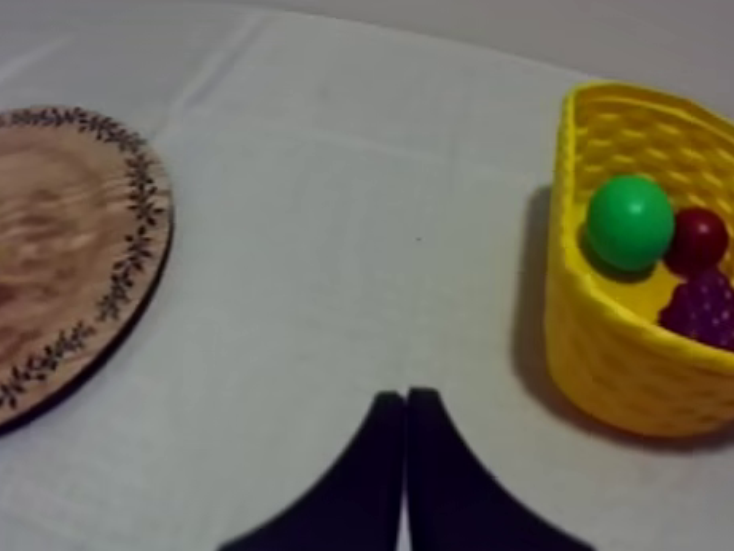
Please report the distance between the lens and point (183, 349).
approx. 34.4 cm
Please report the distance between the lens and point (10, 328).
approx. 33.5 cm
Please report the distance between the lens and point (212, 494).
approx. 29.1 cm
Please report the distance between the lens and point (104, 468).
approx. 29.2 cm
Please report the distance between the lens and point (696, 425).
approx. 29.9 cm
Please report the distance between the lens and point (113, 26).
approx. 57.3 cm
